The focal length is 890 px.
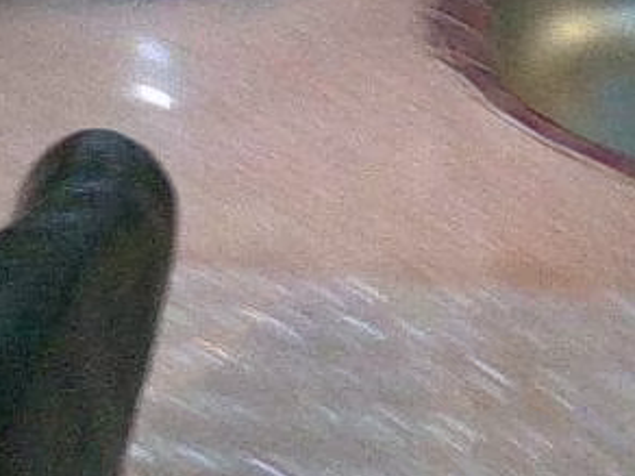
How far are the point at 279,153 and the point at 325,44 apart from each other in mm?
46

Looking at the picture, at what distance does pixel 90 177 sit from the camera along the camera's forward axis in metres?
0.091

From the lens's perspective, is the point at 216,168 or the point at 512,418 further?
the point at 216,168

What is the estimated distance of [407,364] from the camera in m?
0.151

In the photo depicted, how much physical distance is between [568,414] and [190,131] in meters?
0.110

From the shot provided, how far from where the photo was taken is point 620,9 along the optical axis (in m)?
0.456

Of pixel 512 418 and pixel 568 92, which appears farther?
pixel 568 92

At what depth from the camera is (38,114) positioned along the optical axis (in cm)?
21.7

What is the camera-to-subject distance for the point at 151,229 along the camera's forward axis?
9.4cm

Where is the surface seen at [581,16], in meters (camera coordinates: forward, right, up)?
(0.453, 0.142, 0.119)

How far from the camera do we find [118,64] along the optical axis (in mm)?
232

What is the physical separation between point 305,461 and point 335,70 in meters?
0.112

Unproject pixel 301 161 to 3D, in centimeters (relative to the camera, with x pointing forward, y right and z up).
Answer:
(19.4, -0.3, 1.7)

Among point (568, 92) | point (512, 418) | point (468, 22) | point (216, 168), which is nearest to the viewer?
point (512, 418)

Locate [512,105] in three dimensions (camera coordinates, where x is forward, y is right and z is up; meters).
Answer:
(0.204, 0.046, 0.032)

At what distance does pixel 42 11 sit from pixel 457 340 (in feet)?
0.559

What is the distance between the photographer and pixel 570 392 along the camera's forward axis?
0.143 metres

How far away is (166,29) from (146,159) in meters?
0.155

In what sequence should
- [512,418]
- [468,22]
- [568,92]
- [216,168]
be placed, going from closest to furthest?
1. [512,418]
2. [216,168]
3. [468,22]
4. [568,92]

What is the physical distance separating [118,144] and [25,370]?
37mm

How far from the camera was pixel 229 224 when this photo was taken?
0.596 ft

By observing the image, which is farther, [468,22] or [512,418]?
[468,22]

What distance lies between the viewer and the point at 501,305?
0.158 metres
